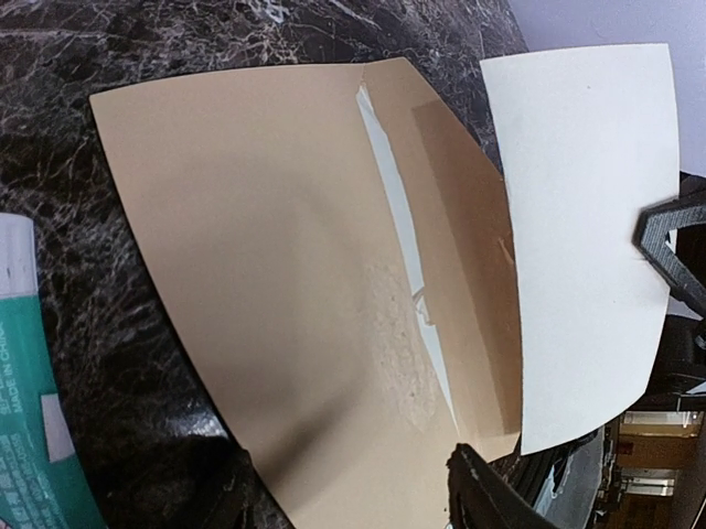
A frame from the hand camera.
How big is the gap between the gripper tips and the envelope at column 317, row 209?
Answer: Approx. 78 mm.
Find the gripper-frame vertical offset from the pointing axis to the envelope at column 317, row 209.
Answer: 55 mm up.
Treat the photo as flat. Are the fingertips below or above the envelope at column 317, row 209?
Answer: Below.
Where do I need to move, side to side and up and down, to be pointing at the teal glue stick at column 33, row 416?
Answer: 55 mm to the left and 45 mm up.
